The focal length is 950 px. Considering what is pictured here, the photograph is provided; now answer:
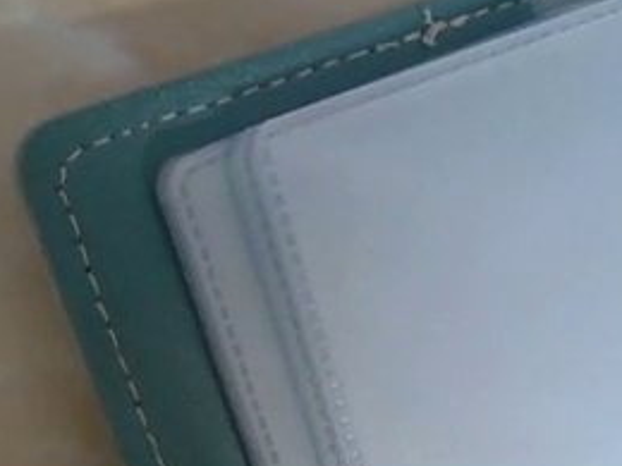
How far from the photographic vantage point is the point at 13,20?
94 mm

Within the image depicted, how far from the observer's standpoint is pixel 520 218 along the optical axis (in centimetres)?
10.4

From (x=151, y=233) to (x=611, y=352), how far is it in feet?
0.184

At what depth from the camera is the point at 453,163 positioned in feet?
0.327

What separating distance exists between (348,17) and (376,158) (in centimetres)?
1.9

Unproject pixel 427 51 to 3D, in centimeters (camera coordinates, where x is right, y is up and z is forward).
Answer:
(1.2, 1.9, 9.9)

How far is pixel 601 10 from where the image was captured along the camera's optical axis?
0.106 m

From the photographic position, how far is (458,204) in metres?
0.100

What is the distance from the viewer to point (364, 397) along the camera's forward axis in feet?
0.323

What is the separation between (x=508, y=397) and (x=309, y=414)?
0.024 metres

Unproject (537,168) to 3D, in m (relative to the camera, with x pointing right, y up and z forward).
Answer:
(0.024, 0.007, 0.104)

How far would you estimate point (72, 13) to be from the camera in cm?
9.6

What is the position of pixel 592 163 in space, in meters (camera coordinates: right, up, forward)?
(0.031, 0.008, 0.107)

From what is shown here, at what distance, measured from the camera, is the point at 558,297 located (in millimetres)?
107

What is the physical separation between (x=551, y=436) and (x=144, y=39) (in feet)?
0.208

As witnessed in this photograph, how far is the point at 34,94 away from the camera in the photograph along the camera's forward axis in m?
0.095

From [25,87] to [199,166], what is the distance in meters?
0.020
